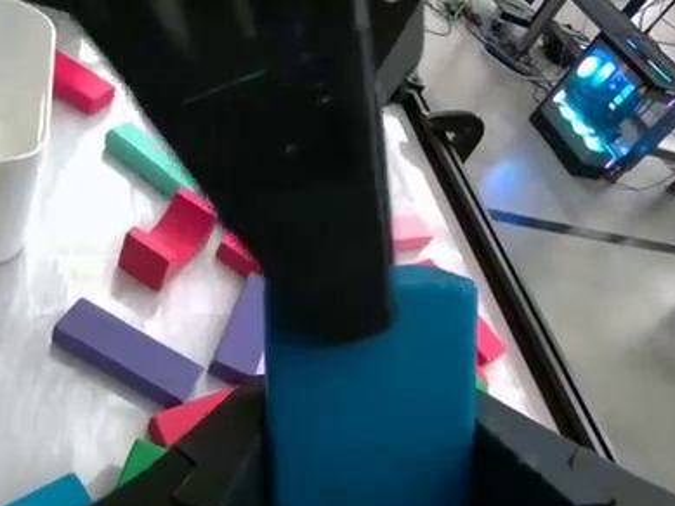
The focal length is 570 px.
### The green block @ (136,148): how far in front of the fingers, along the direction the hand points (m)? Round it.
0.31 m.

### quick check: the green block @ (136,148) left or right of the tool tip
Left.

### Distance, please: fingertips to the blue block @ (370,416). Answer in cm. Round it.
3 cm.

